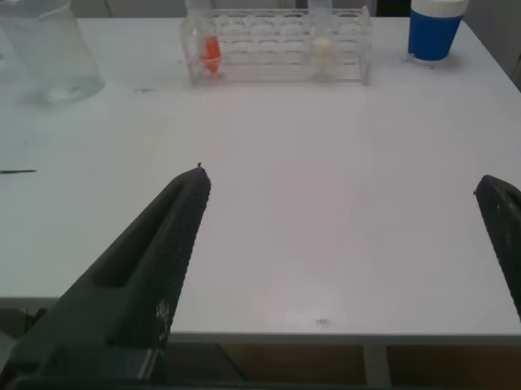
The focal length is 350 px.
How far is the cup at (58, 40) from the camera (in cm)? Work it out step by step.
Physical size ≈ 7.3 cm
Edge pixels: (24, 62), (78, 28)
Size in pixels = √((78 - 24)² + (62 - 28)²) = 64 px
Depth = focal length × physical size / size in pixels = 350 × 7.3 / 64 = 39.9 cm
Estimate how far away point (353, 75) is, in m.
0.481
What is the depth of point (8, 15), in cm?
37.6
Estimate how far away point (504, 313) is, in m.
0.252
